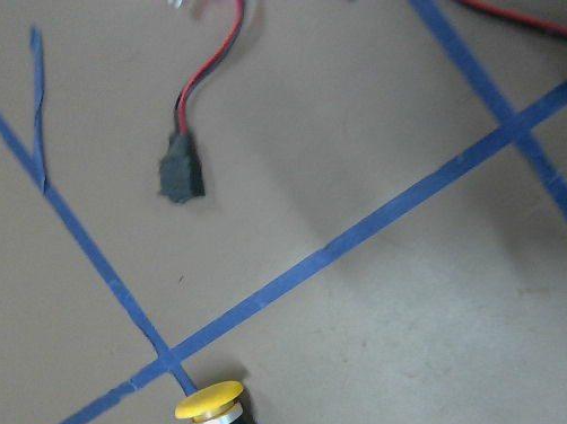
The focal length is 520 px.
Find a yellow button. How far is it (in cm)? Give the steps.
Location: (215, 399)
Edge pixels: (175, 415), (243, 388)
Apparent size = √((243 - 175)² + (415 - 388)²) = 73 px
Physical size ≈ 3.9 cm
Depth = focal length × physical size / apparent size = 520 × 3.9 / 73 = 27.8 cm
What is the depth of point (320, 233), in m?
0.290
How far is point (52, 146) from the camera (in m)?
0.311
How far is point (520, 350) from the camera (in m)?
0.281
